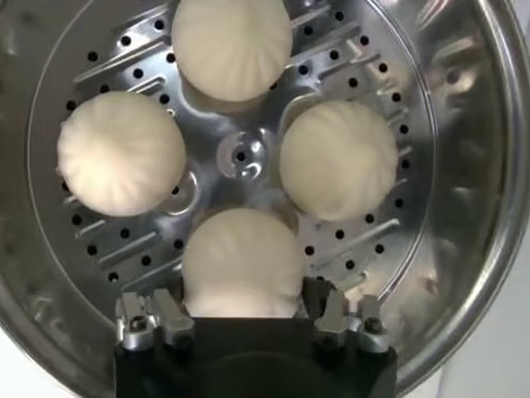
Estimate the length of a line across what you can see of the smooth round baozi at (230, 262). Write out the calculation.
True span ≈ 7.9 cm
Opposite edges: (183, 262), (303, 262)
Span in the image = 303 − 183 = 120 px
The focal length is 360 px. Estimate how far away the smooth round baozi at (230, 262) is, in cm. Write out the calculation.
Depth = focal length × true span / span in the image = 360 × 7.9 / 120 = 23.7 cm
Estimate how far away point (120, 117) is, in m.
0.203
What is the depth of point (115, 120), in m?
0.202
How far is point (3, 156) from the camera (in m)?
0.205
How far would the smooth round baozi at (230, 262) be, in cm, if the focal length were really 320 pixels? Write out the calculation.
Depth = focal length × true span / span in the image = 320 × 7.9 / 120 = 21.1 cm
